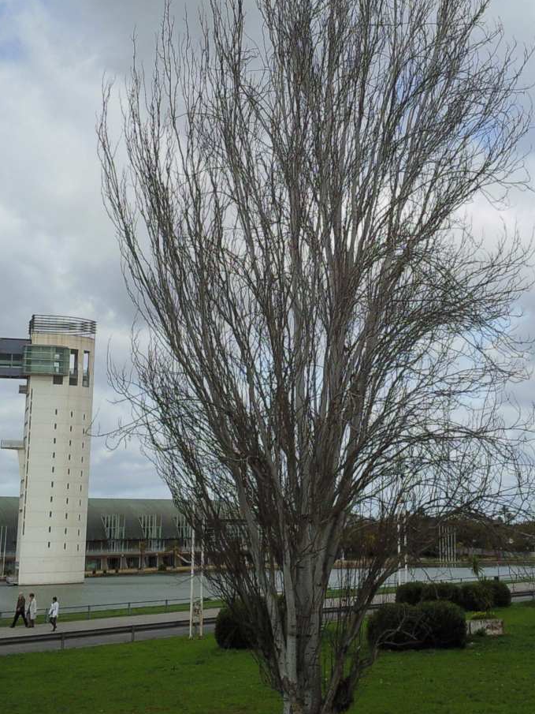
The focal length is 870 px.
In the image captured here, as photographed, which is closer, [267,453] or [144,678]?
[267,453]

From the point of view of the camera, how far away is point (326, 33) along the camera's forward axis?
8.44 m

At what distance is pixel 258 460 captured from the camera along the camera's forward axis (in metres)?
8.00

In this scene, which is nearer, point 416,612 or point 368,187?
point 368,187

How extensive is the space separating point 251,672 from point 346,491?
9743 mm

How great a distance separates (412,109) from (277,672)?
5469 mm

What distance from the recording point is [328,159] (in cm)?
828

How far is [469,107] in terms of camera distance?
847 cm

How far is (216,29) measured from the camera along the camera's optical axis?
861cm

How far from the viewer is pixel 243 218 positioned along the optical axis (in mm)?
8341

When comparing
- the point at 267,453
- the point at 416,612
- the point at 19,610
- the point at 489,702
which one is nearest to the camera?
the point at 267,453

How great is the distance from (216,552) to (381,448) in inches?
73.5

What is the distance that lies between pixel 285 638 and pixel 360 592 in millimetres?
819

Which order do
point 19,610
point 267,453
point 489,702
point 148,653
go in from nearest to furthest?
point 267,453, point 489,702, point 148,653, point 19,610

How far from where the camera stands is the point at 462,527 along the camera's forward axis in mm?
7940

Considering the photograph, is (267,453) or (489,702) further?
(489,702)

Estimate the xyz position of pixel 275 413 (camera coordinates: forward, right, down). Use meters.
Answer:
(7.98, 0.07, 0.51)

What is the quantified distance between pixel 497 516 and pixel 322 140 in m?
3.86

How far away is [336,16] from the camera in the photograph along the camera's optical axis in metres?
8.43

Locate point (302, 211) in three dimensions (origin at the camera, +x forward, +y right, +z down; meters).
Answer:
(8.24, 0.33, -1.40)

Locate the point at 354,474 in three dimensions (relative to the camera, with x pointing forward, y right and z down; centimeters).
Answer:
(800, 80, 107)

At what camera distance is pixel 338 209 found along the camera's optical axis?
8268 mm

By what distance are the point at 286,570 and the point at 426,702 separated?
5346 mm
